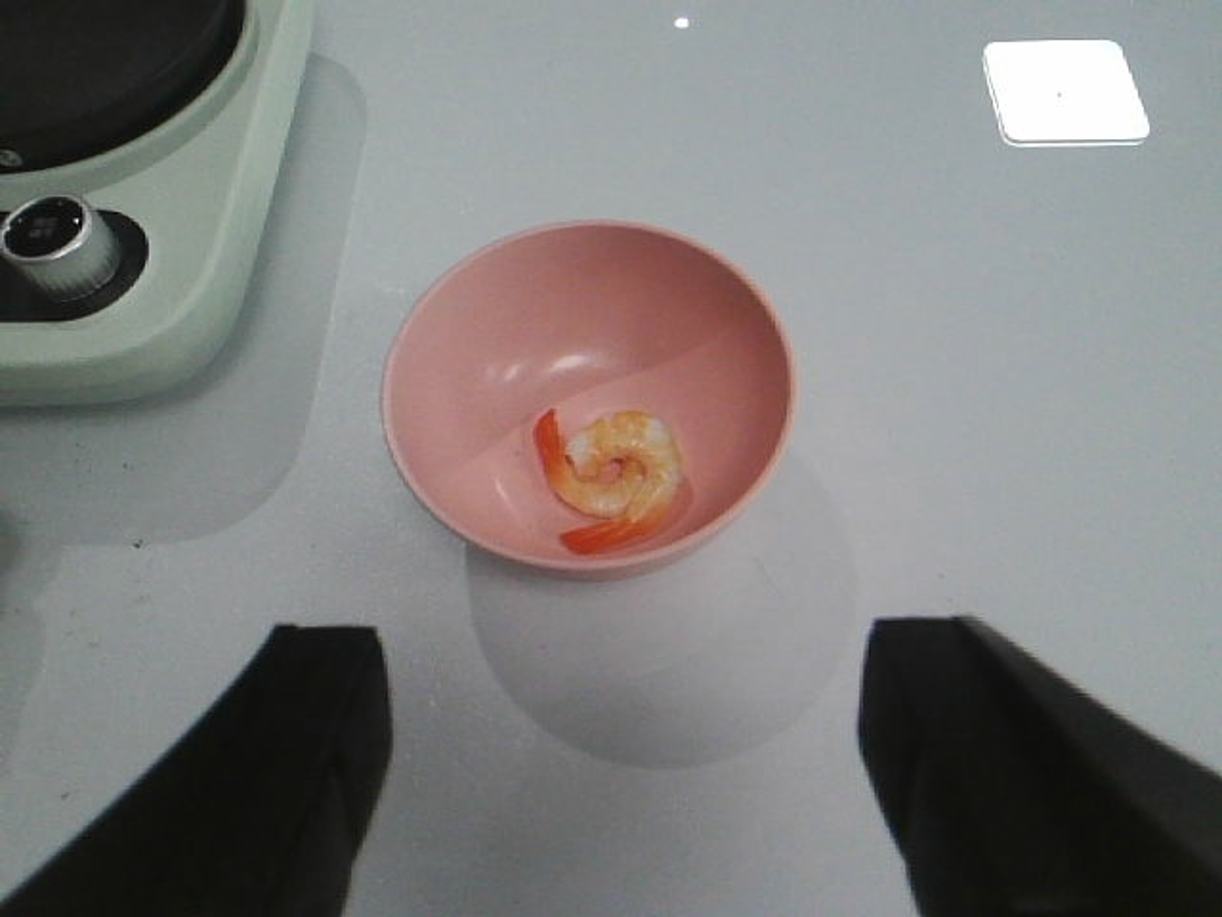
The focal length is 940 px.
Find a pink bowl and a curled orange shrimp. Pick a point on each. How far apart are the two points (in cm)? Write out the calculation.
Pink bowl: pixel (583, 319), depth ~ 35.9 cm
Curled orange shrimp: pixel (617, 472), depth ~ 34.2 cm
Gap in the image plane ~ 5.9 cm
Depth gap = 35.9 - 34.2 = 1.7 cm
Distance = sqrt(gap in the image plane**2 + depth gap**2) = sqrt(5.9**2 + 1.7**2) = 6.1 cm
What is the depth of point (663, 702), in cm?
31.3
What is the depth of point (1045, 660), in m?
0.316
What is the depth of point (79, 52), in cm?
39.8
